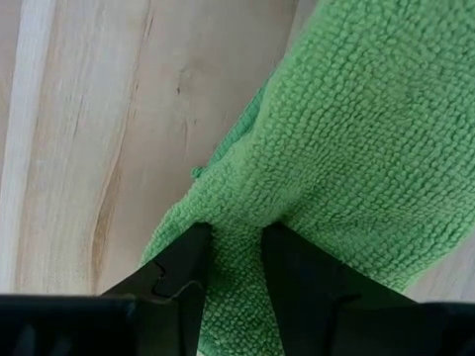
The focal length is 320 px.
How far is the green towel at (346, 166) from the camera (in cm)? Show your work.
Physical span ≈ 6.8 cm
Edge pixels: (254, 99), (455, 245)
Span in the image = sqrt((455 - 254)^2 + (245 - 99)^2) = 248 px
Depth = focal length * physical span / span in the image = 320 * 6.8 / 248 = 8.8 cm
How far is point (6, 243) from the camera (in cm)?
12.3
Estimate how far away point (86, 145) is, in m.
0.111
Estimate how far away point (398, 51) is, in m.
0.074
